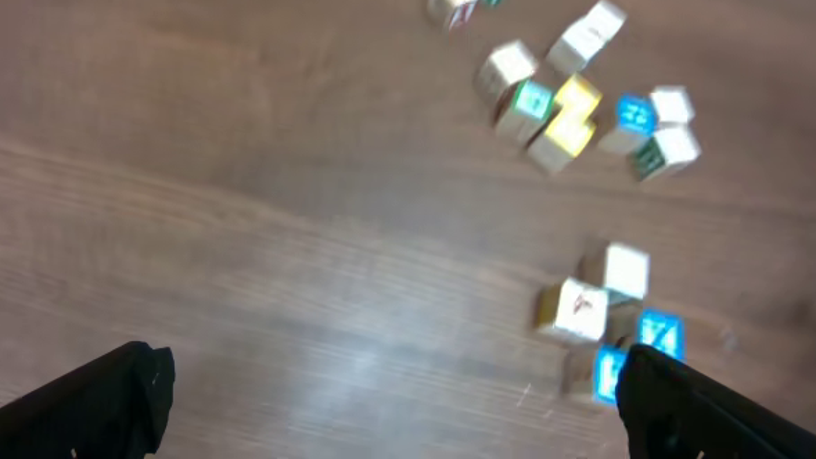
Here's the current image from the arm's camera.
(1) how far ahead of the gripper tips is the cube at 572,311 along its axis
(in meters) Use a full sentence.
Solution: The along-axis distance from the fingertips to the cube at 572,311 works out to 0.158 meters.
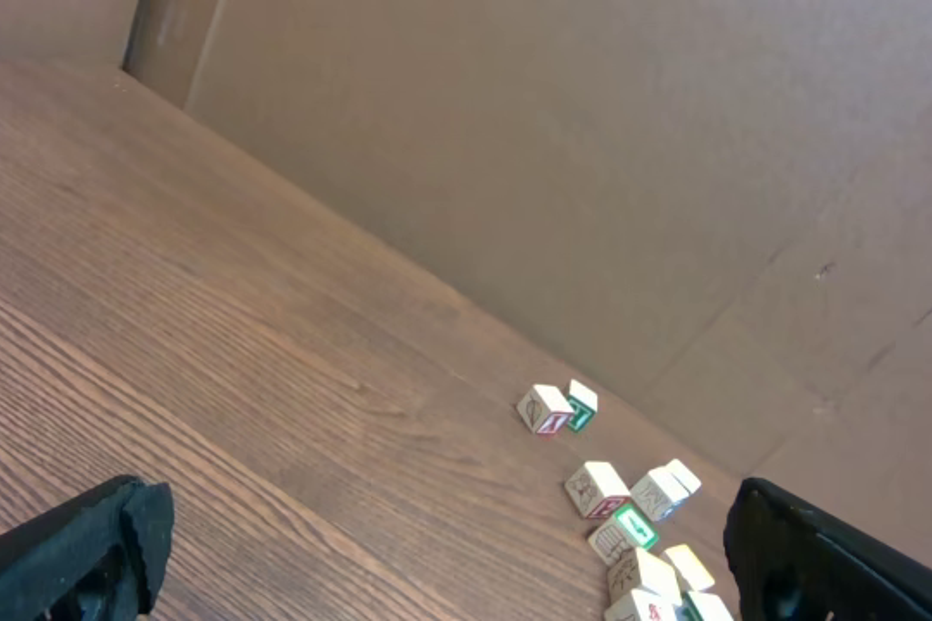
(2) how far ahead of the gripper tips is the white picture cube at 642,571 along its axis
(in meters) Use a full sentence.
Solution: The along-axis distance from the fingertips to the white picture cube at 642,571 works out to 0.170 meters.
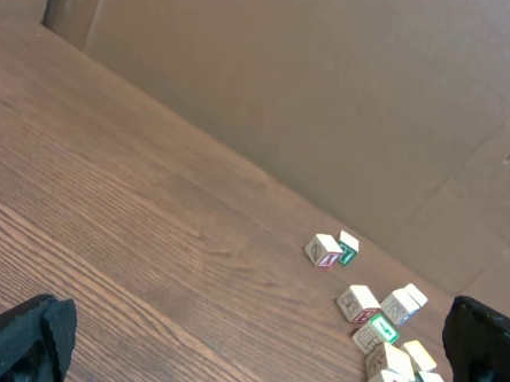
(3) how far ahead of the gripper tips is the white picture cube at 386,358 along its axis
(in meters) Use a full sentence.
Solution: The along-axis distance from the fingertips to the white picture cube at 386,358 works out to 0.170 meters.
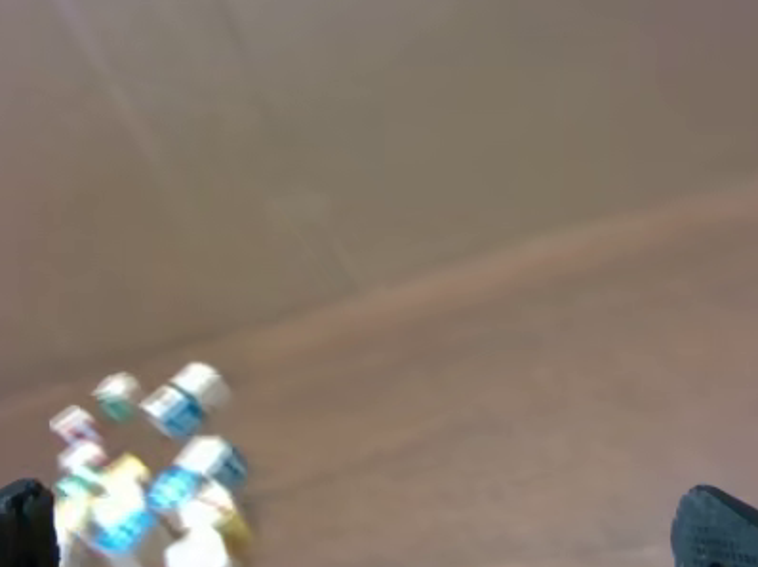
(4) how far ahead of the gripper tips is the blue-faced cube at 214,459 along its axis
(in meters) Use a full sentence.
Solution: The along-axis distance from the fingertips to the blue-faced cube at 214,459 works out to 0.282 meters.
